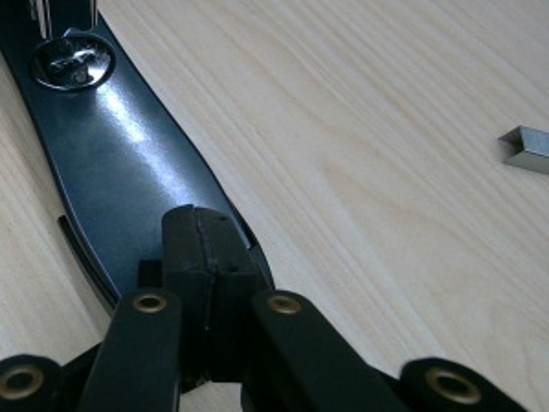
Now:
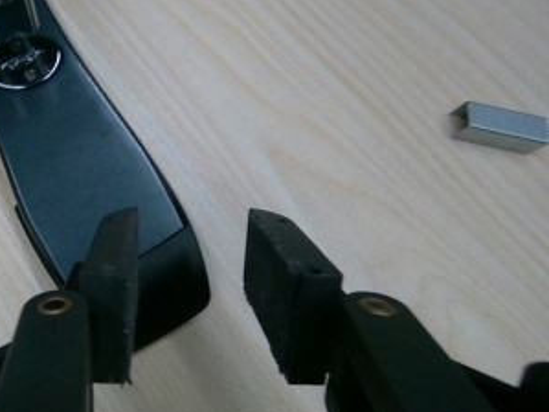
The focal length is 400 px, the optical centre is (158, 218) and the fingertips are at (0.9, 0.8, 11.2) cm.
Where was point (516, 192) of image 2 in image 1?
out of view
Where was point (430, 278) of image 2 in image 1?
[500, 307]
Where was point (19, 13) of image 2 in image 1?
[81, 7]
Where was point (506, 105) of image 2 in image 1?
out of view
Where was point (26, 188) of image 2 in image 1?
[77, 196]
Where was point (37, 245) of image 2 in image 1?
[88, 260]
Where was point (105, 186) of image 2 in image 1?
[163, 198]
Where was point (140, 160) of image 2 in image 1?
[200, 171]
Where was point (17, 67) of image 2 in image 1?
[65, 67]
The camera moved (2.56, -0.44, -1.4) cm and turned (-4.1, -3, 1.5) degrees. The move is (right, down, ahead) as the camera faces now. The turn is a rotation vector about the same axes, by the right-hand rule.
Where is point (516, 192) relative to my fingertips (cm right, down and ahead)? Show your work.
Same point in image 1: out of view, so can't triangulate
Depth ≈ 16.2 cm
Right of the camera ≈ 14.7 cm
Down from the camera ≈ -1.1 cm
From the fingertips = (right, down, depth) − fingertips = (14.7, -1.1, 16.2) − (0.9, 0.8, 11.2) = (13.8, -1.9, 5.0) cm
Between the fingers? no
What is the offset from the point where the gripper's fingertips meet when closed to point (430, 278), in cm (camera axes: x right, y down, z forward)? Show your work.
Same point in image 1: (500, 307)
Lens distortion: small
With the camera's turn undone = (500, 307) rotated by (4.1, 3, -1.5) degrees = (535, 271)
Disparity in x = 535 − 430 = 105 px
Pixels from centre = 535 − 158 = 377 px
Depth = (focal length × move right − pixels from centre × move ahead) ÷ disparity = (400 × 2.56 − 377 × (-1.4)) ÷ 105 = (1024 − (-527.8)) ÷ 105 = 1551.8 ÷ 105 = 14.8 cm
Right of the camera ≈ 10.2 cm
Down from the camera ≈ 2.3 cm
From the fingertips = (right, down, depth) − fingertips = (10.2, 2.3, 14.8) − (0.9, 0.8, 11.2) = (9.3, 1.5, 3.6) cm
Between the fingers? no
